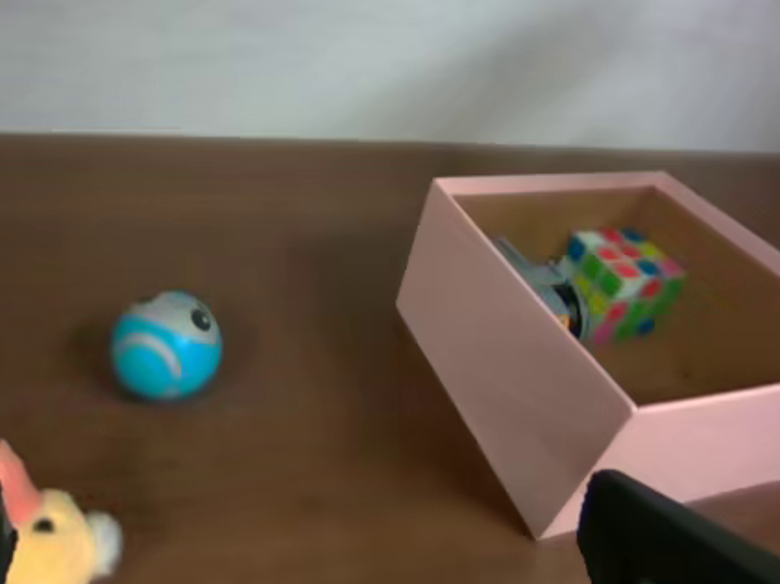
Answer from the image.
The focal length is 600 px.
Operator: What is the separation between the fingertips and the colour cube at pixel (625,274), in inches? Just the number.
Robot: 14.5
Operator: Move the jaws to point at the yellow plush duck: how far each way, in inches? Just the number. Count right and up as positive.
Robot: -3.5, -4.4
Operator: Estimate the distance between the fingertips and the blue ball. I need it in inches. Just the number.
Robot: 8.6
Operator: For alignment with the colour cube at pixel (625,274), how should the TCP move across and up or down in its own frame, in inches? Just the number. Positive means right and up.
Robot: 8.4, -3.5
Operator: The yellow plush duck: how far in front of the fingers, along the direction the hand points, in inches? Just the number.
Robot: 3.6
